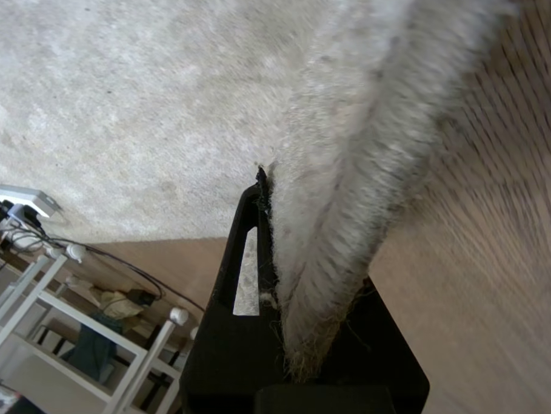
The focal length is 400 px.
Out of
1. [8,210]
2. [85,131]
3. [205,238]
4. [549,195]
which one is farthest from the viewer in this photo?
[8,210]

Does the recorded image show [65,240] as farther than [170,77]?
Yes

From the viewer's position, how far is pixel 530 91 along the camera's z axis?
0.757 ft

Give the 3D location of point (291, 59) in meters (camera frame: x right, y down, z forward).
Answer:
(0.011, -0.099, 0.268)

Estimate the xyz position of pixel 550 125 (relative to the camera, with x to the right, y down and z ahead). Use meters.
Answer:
(0.161, -0.048, 0.241)

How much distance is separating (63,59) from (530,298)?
505 mm

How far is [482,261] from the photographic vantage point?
368 mm

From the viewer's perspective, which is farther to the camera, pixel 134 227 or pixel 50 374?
pixel 50 374

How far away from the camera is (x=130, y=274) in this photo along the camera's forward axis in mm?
1087

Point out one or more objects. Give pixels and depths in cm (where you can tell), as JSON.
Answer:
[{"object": "white rack", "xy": [42, 330]}, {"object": "power strip", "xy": [24, 200], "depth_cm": 76.3}]

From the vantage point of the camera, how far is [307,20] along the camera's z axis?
0.24 m

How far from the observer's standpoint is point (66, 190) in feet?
2.29

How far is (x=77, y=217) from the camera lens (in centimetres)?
79.4

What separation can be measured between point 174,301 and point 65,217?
1.369ft

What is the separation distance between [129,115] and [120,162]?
12.0cm

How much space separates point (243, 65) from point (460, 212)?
207mm

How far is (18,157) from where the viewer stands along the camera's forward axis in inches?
26.01

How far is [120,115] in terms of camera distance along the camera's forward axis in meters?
0.41
